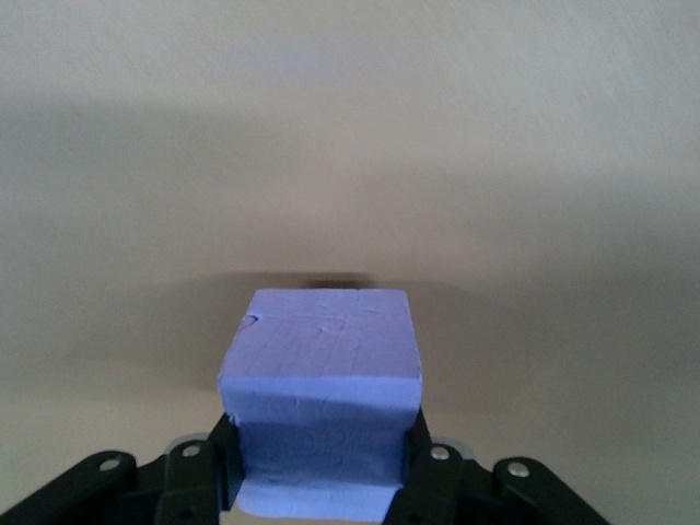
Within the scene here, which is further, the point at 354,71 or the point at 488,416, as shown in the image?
the point at 488,416

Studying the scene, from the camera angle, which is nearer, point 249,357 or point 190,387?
point 249,357

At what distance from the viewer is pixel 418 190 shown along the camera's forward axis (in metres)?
0.179

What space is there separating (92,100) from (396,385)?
0.156m

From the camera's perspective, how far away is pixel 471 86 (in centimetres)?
16.4

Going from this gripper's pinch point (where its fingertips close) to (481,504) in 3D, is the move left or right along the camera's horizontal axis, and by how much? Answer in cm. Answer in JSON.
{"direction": "right", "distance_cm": 4.2}

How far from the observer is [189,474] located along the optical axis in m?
0.102

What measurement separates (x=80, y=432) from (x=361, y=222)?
0.189 m

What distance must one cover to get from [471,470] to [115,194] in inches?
6.70

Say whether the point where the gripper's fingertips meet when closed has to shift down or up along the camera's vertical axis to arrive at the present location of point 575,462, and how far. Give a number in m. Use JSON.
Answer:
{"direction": "down", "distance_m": 0.047}

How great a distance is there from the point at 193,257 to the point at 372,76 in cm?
10.8

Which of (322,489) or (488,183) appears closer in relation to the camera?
(322,489)

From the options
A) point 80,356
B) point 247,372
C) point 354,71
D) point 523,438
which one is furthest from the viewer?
point 523,438

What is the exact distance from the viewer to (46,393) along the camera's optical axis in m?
0.216

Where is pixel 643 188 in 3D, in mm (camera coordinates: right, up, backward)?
(124, 34, -180)

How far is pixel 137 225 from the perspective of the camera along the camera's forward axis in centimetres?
18.3

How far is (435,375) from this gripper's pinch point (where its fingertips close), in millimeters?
71

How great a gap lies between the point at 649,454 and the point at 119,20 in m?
0.327

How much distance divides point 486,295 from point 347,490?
0.107 metres

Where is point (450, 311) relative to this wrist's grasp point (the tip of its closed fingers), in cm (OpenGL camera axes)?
(5.6, 4.2, -3.6)

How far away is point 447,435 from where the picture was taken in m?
0.227

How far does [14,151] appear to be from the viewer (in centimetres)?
17.0

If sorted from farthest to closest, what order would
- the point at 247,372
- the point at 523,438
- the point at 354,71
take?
1. the point at 523,438
2. the point at 354,71
3. the point at 247,372

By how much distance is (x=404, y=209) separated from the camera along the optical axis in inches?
7.15

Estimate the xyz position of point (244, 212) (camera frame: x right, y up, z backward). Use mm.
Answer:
(-47, 23, -181)

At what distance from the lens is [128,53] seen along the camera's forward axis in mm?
157

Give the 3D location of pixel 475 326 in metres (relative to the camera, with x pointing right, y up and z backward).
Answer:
(0.058, -0.028, -0.203)
